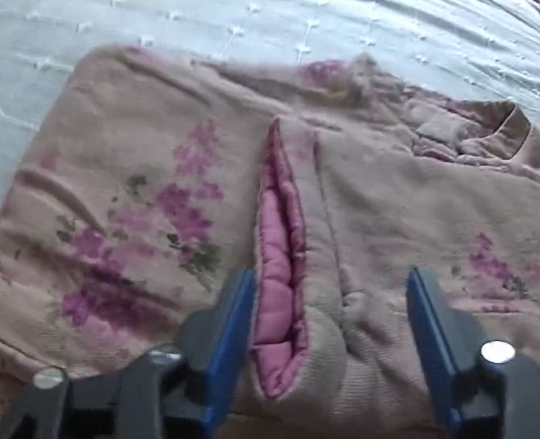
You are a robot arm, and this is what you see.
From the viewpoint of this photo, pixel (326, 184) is 18.1cm away.
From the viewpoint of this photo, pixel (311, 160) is 18.6cm away.
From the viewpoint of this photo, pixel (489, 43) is 56.3cm away.
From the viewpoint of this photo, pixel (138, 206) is 16.1cm away.
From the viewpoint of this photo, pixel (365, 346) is 12.6cm away.
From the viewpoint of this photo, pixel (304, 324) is 12.3cm away.
